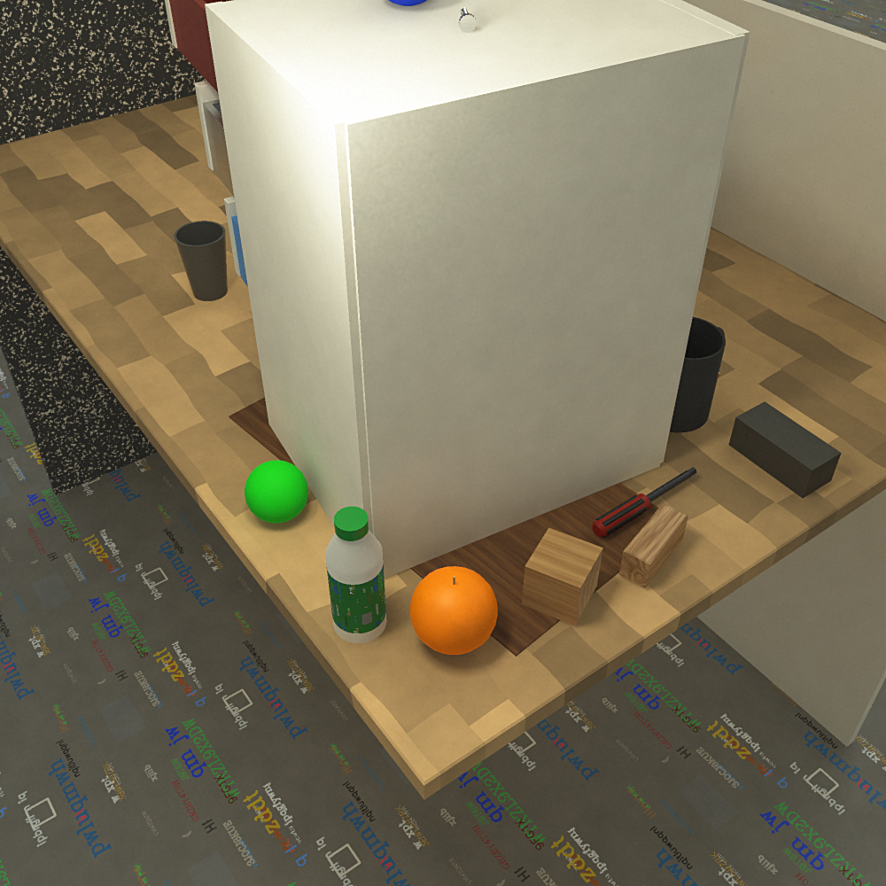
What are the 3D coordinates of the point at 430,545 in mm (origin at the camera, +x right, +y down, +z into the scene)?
(-13, 104, 1008)

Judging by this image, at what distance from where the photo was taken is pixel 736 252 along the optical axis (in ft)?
4.85

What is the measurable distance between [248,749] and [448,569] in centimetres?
99.8

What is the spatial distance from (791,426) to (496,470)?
0.36 metres

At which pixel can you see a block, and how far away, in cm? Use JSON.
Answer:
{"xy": [653, 546], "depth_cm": 98.6}

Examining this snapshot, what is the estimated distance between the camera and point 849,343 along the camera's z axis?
1.31 meters

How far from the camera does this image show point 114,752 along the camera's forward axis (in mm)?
1750

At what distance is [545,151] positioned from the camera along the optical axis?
2.556 feet

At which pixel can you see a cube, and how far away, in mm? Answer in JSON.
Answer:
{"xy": [561, 576], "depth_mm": 932}

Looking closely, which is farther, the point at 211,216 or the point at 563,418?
the point at 211,216

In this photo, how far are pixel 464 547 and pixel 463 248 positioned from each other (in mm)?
356

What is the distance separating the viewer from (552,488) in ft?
3.45

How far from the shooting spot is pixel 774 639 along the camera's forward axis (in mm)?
1804

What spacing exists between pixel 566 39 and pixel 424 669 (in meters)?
0.56

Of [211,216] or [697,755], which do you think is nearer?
[211,216]

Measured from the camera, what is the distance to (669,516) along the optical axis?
3.335ft

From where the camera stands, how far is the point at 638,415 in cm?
104.9

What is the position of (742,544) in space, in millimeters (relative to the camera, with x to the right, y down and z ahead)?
(313, 106, 1042)

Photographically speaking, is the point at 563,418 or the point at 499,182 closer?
the point at 499,182
